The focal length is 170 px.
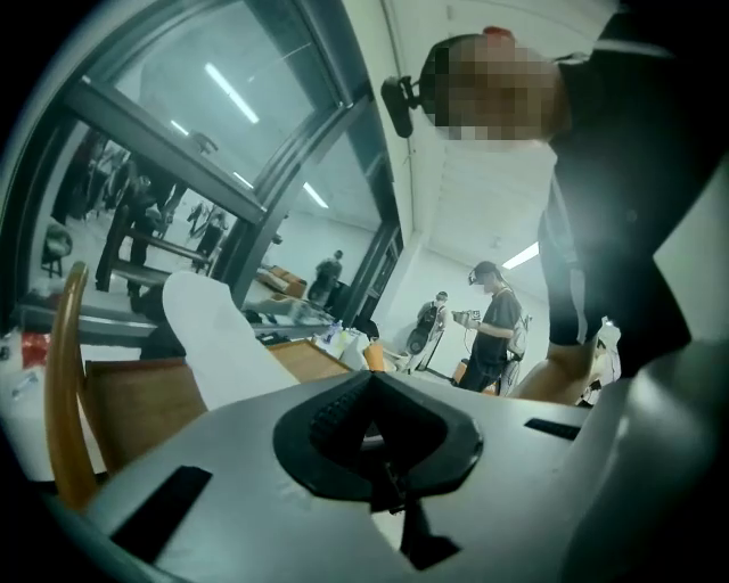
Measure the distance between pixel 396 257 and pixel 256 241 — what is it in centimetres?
287.7

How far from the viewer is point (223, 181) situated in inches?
17.28

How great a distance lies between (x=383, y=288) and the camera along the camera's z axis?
329.2cm

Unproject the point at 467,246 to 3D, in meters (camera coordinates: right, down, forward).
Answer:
(2.256, -1.016, 3.532)

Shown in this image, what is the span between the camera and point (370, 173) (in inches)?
65.46

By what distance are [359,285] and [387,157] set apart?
5.222 ft

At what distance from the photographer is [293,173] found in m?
0.674

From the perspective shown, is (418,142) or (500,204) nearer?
(418,142)

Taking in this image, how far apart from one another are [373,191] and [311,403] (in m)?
2.225

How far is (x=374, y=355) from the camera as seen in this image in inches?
56.89

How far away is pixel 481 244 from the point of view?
124.38 inches

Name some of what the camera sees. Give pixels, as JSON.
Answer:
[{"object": "slipper", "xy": [212, 342]}, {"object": "glass", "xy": [335, 219]}]

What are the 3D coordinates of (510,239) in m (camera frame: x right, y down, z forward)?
(2.559, -0.925, 2.501)

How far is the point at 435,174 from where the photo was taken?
6.554 ft

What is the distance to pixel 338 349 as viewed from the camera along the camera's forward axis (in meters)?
1.579

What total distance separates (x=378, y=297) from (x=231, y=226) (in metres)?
2.755

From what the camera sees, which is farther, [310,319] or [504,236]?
[504,236]

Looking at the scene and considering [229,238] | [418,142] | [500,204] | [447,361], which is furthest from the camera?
[447,361]
